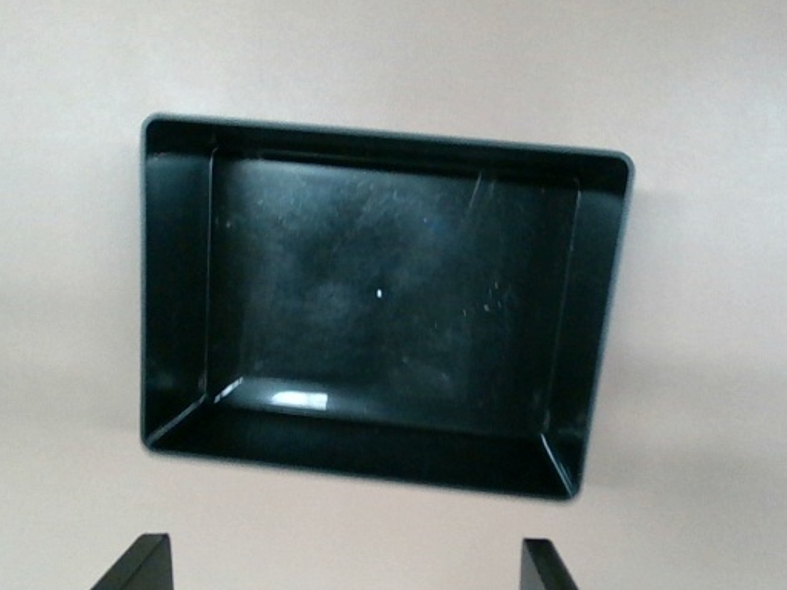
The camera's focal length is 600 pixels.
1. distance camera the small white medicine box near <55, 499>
I can't see the small white medicine box here.
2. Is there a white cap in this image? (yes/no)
No
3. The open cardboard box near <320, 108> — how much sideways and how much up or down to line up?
This image doesn't seem to have an open cardboard box in it.
